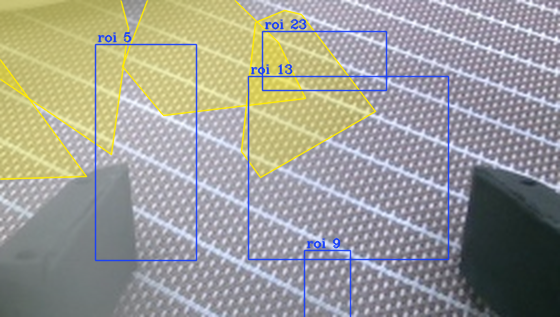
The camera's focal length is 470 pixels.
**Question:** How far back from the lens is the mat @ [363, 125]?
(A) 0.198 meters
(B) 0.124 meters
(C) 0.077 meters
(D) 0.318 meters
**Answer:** (B) 0.124 meters

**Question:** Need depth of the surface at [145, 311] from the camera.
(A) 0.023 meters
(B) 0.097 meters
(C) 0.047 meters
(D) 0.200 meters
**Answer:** (B) 0.097 meters

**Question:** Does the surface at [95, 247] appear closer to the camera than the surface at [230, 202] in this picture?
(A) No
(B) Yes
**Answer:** (B) Yes

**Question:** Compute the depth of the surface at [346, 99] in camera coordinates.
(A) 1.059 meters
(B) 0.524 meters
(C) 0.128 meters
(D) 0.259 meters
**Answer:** (C) 0.128 meters

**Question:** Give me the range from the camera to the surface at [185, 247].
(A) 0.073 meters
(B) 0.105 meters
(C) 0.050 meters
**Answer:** (B) 0.105 meters

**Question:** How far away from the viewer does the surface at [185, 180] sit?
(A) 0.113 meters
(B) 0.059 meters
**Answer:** (A) 0.113 meters

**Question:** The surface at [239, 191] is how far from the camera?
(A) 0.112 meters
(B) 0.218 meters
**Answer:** (A) 0.112 meters

